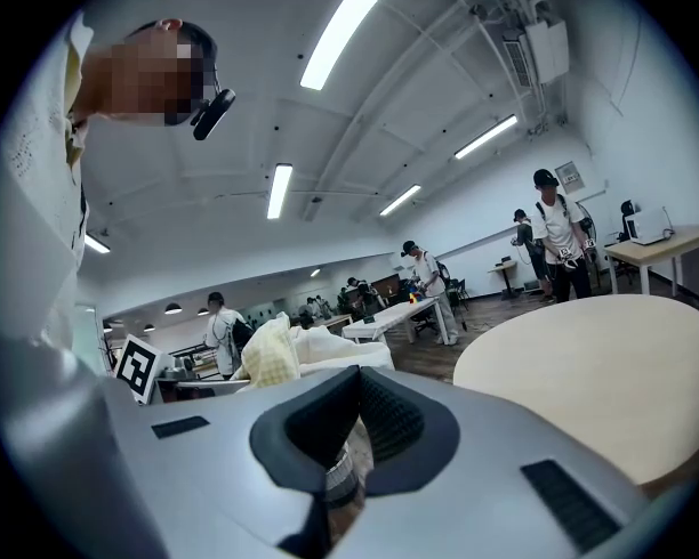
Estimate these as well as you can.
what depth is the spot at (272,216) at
3.05 meters
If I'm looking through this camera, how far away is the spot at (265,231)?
4.39 meters
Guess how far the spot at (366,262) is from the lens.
7.15 meters
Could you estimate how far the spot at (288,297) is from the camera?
6.54 meters
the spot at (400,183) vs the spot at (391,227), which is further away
the spot at (391,227)
